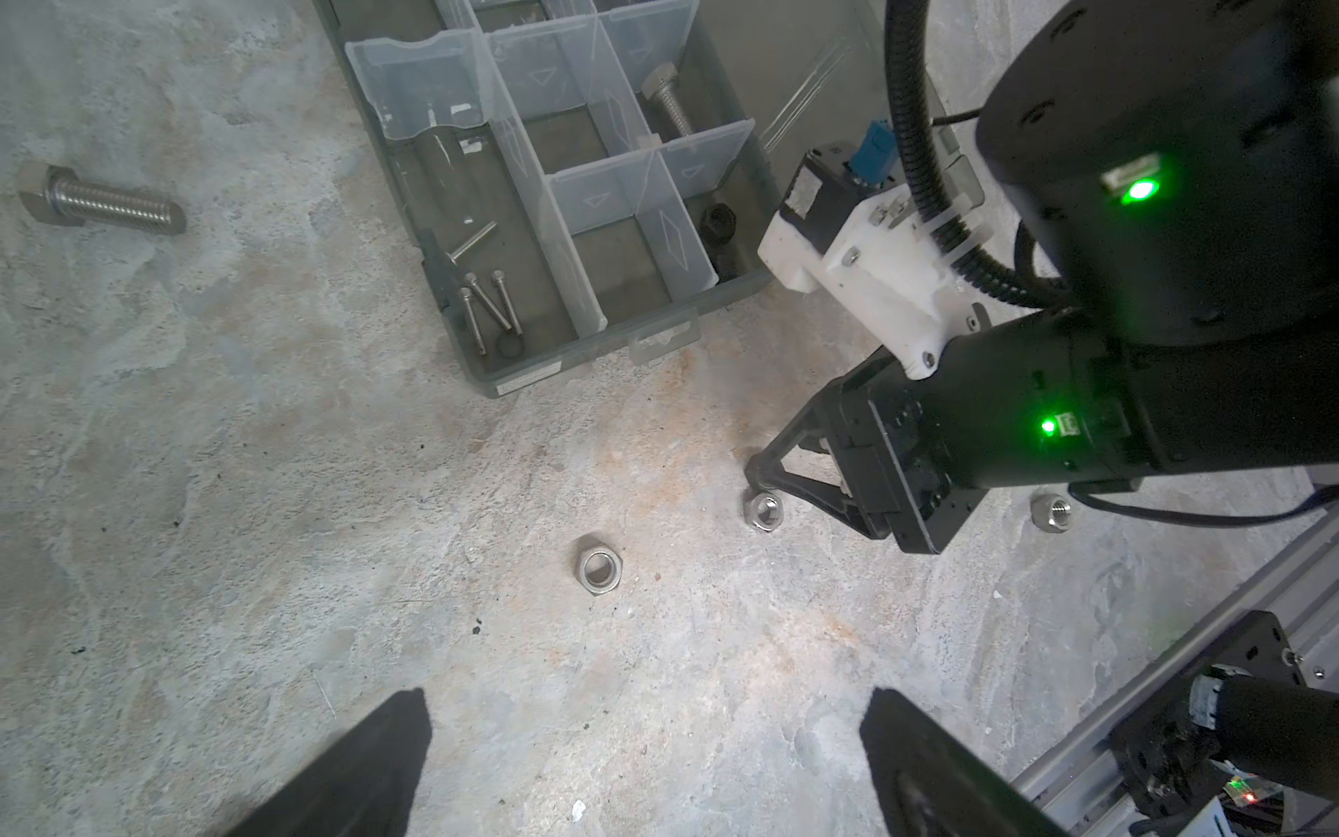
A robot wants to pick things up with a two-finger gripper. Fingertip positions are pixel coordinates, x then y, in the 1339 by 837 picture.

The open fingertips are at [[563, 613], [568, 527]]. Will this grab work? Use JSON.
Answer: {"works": false, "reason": "slips"}

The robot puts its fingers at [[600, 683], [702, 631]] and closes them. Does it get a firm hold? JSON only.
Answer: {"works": false, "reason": "misses"}

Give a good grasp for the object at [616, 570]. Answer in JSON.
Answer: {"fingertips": [[577, 608], [619, 530]]}

